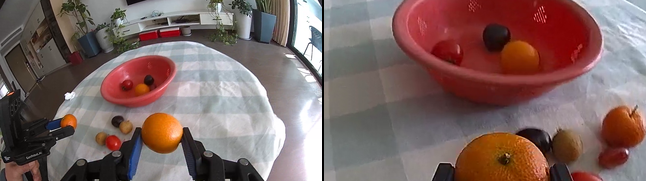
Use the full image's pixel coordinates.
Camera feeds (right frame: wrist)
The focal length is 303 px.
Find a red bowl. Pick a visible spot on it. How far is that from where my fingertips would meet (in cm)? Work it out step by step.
Where the fingertips would meet: pixel (500, 174), depth ≈ 13.1 cm
Red bowl: pixel (496, 12), depth ≈ 36.0 cm
Ahead = object depth - fingertip depth = 36.0 - 13.1 = 22.9 cm
Right of the fingertips ≈ -0.6 cm
Down from the fingertips ≈ -13.6 cm
Distance = √(ahead² + right² + down²) = √(22.9² + (-0.6)² + (-13.6)²) = 26.6 cm
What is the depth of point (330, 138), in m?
0.22
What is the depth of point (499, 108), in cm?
27.1
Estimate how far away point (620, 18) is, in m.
0.44
